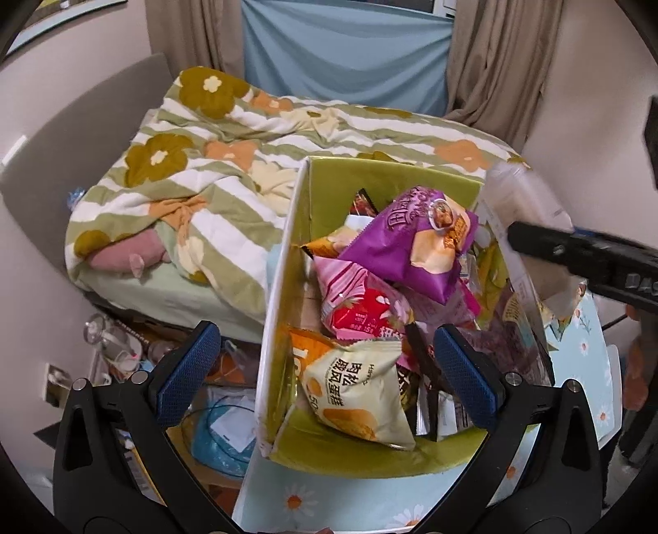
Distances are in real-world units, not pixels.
Now find how far the spot at (424, 451) is from the spot at (242, 132). No need to be exact.
=> 105 centimetres
What's the extra depth of the spot at (209, 208) beyond the spot at (412, 258)? No need to be exact.
=> 41 centimetres
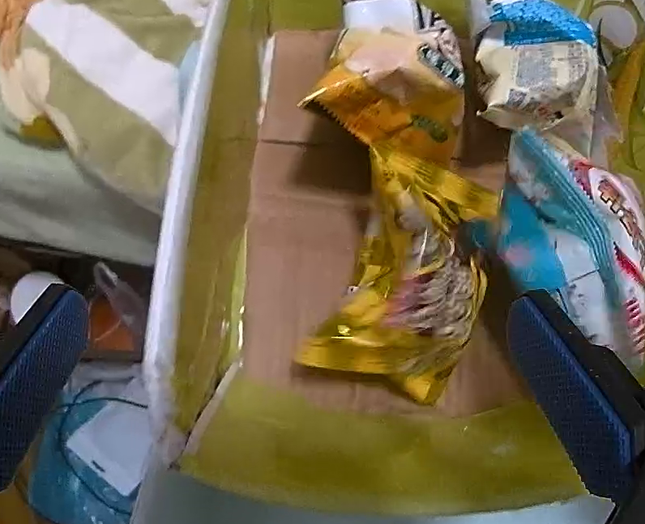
Now find how far the spot at (407, 118) is from the spot at (215, 87). No need to be exact.
=> 12 centimetres
What's the extra depth of the spot at (613, 129) beyond the spot at (250, 514)? No need to be exact.
=> 5 centimetres
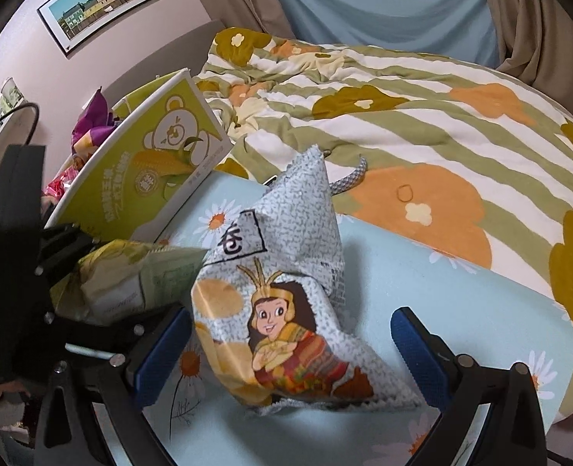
Now find how far the spot at (403, 318) is from the spot at (371, 73). No need to be exact.
=> 84 centimetres
What's the extra depth of the spot at (334, 137) beyond the spot at (431, 352)? No need to be exact.
=> 42 centimetres
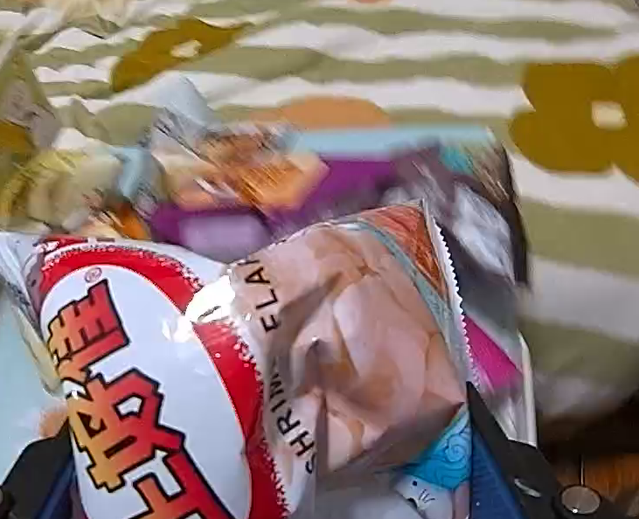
Now find how far the spot at (552, 90) is from the spot at (159, 474). No need to be exact.
=> 75 centimetres
